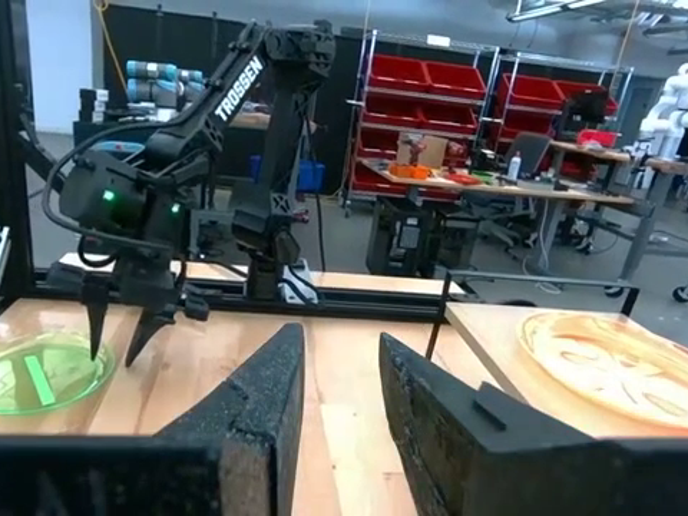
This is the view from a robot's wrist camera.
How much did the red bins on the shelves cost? Can't tell from the photo
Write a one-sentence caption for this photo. A black robot arm reaches down to a wooden table in a workshop, seen from between a gripper's two dark fingers.
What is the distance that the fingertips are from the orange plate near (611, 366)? 36.4 cm
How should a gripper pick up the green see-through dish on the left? Gently, by its rim
